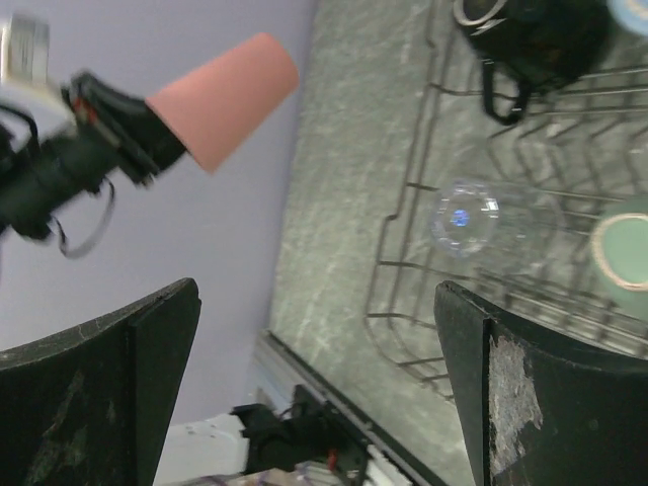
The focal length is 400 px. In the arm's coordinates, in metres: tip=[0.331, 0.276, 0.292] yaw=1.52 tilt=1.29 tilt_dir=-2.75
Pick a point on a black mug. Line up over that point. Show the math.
Black mug: pixel (545, 43)
Spot straight below the gripper: (627, 296)
Error right in the image ≈ -0.007 m
Error up in the image ≈ 0.191 m
Image right, in the arm's axes = (cos(yaw), sin(yaw)) = (cos(1.52), sin(1.52)) = (0.051, 0.999)
Image up, in the arm's axes = (-sin(yaw), cos(yaw)) = (-0.999, 0.051)
Move = error right × image right + error up × image up = -0.007 × (0.051, 0.999) + 0.191 × (-0.999, 0.051) = (-0.191, 0.003) m
Target = tip + move = (0.331, 0.276) + (-0.191, 0.003) = (0.140, 0.279) m
Length of the move = √((-0.191)² + 0.003²) = 0.191 m
Already lined up (within 0.02 m)? 0.191 ≥ 0.02, so no
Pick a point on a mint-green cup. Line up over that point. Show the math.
Mint-green cup: pixel (620, 237)
Spot straight below the gripper: (627, 296)
Error right in the image ≈ 0.024 m
Error up in the image ≈ 0.035 m
Image right, in the arm's axes = (cos(yaw), sin(yaw)) = (cos(1.52), sin(1.52)) = (0.051, 0.999)
Image up, in the arm's axes = (-sin(yaw), cos(yaw)) = (-0.999, 0.051)
Move = error right × image right + error up × image up = 0.024 × (0.051, 0.999) + 0.035 × (-0.999, 0.051) = (-0.034, 0.026) m
Target = tip + move = (0.331, 0.276) + (-0.034, 0.026) = (0.297, 0.302) m
Length of the move = √((-0.034)² + 0.026²) = 0.043 m
Already lined up (within 0.02 m)? 0.043 ≥ 0.02, so no
